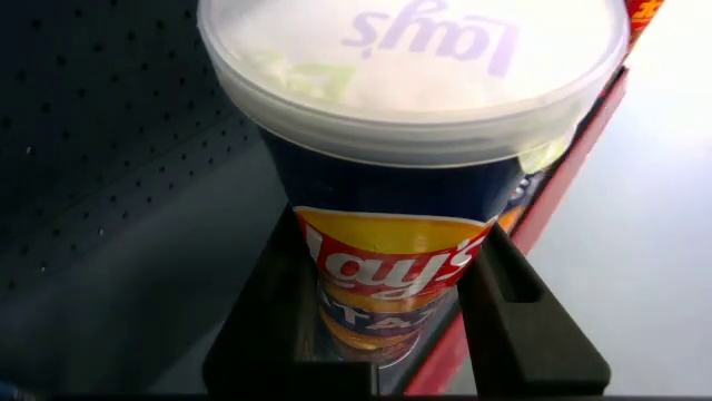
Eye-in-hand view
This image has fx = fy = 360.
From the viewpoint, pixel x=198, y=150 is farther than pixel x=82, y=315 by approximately 87 mm.
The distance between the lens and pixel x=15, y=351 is 277 mm.
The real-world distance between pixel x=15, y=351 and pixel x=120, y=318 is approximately 75 mm.
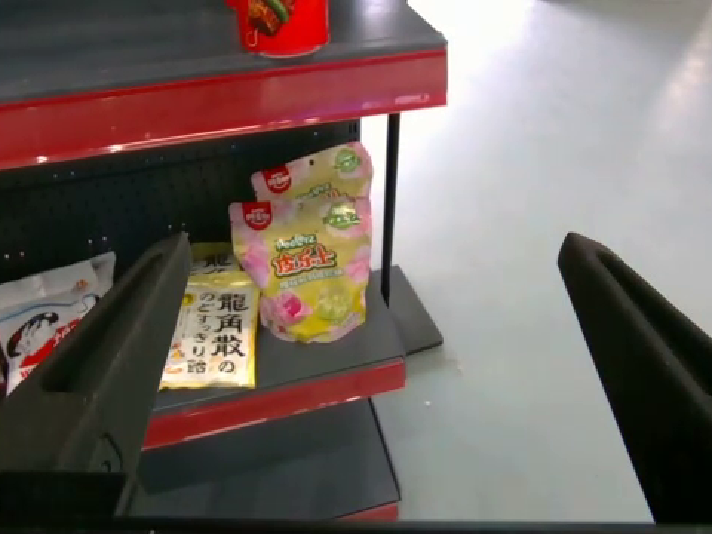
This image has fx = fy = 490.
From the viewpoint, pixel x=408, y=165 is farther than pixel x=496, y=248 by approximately 248 mm.
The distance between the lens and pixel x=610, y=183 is 1822 mm.
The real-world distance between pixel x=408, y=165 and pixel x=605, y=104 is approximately 997 mm.
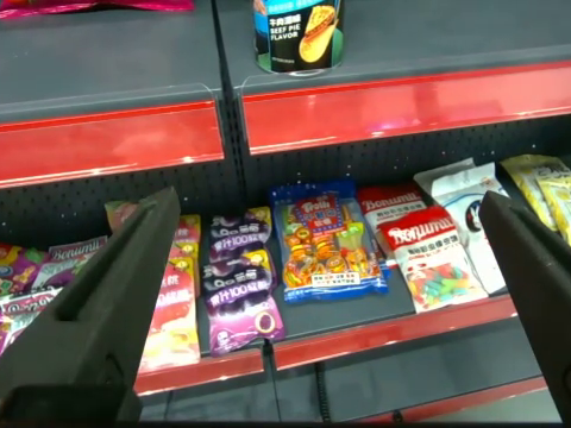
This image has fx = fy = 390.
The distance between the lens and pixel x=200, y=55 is 298 mm.
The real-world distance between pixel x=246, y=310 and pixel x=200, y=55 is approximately 393 mm.
